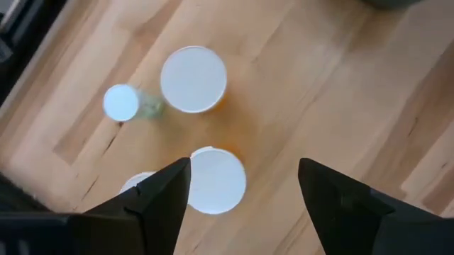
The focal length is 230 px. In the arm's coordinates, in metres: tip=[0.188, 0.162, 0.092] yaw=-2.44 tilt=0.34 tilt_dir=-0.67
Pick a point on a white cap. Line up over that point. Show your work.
White cap: pixel (194, 73)
Spot straight below the gripper: (247, 147)
Gap right in the image ≈ -0.035 m
Gap up in the image ≈ 0.056 m
Image right, in the arm's axes = (cos(yaw), sin(yaw)) = (cos(-2.44), sin(-2.44)) = (-0.764, -0.645)
Image up, in the arm's axes = (-sin(yaw), cos(yaw)) = (0.645, -0.764)
Move = gap right · image right + gap up · image up = -0.035 · (-0.764, -0.645) + 0.056 · (0.645, -0.764) = (0.063, -0.020) m
Target = tip + move = (0.188, 0.162) + (0.063, -0.020) = (0.251, 0.142) m
Distance to move = √(0.063² + (-0.020)²) = 0.066 m
Lined up to begin with (within 0.02 m)? 0.066 ≥ 0.02, so no
